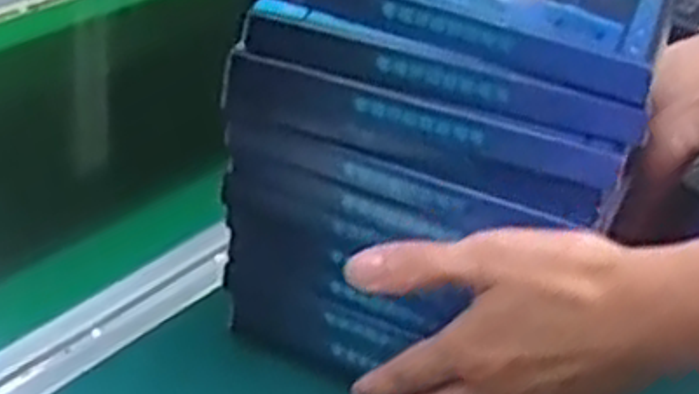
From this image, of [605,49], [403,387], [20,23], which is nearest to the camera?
[605,49]

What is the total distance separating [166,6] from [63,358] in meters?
0.443

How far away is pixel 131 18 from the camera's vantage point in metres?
0.971

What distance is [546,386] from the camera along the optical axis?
46.7 cm

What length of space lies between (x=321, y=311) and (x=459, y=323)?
0.097 m

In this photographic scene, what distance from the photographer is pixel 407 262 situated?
46.5 centimetres

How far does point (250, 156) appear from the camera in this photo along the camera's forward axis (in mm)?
519

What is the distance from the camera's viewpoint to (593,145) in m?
0.460

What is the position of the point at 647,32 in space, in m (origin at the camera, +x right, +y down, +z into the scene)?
(0.119, -0.066, 0.474)

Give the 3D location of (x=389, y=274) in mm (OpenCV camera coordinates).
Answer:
(16, 30, 470)

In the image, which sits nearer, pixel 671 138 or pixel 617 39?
pixel 617 39

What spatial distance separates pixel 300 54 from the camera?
479 mm

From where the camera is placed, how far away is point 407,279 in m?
0.468

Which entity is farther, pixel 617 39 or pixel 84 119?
pixel 84 119

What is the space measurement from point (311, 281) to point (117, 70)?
51.1 cm

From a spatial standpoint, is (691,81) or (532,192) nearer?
(532,192)

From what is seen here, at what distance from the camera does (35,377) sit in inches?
22.24

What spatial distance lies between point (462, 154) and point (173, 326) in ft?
0.701

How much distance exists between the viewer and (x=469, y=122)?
46.7cm

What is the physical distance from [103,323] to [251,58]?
0.601 ft

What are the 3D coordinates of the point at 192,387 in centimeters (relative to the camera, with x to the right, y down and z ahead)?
(-8.0, 9.8, 61.7)

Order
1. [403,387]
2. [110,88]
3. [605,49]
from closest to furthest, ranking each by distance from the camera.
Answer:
[605,49]
[403,387]
[110,88]
